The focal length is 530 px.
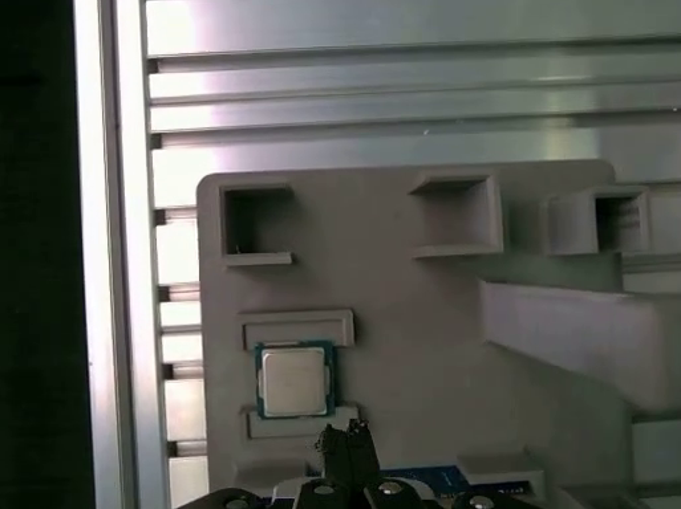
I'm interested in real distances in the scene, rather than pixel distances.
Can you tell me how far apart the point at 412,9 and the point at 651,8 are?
5.19 inches

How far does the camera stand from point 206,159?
0.269 m

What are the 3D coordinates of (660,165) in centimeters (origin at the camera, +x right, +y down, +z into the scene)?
(17.3, -4.8, 28.8)

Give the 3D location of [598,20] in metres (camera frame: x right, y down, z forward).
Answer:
(0.140, -0.127, 0.287)

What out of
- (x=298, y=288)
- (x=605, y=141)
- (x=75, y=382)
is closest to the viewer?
(x=298, y=288)

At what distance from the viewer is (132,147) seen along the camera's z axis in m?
0.267

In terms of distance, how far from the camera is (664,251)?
0.288 m

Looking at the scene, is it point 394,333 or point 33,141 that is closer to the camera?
point 394,333

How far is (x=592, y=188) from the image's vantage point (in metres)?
0.237

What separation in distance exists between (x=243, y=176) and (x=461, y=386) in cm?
15.4

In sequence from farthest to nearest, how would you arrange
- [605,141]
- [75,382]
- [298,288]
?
1. [75,382]
2. [605,141]
3. [298,288]

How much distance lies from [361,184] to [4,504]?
120.1 cm

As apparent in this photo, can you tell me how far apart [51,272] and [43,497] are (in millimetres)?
471

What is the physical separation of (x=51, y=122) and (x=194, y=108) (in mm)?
1002

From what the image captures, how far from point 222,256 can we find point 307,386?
76 millimetres

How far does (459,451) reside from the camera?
0.270 m

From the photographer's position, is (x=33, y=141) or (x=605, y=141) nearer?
(x=605, y=141)

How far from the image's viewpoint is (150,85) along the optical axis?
26.8 centimetres

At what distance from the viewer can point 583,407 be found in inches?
10.90

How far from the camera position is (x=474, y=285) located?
0.892 feet

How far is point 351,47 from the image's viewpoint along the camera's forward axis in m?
0.276

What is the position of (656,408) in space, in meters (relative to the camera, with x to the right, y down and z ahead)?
(0.079, 0.039, 0.135)

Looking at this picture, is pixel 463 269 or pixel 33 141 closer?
pixel 463 269
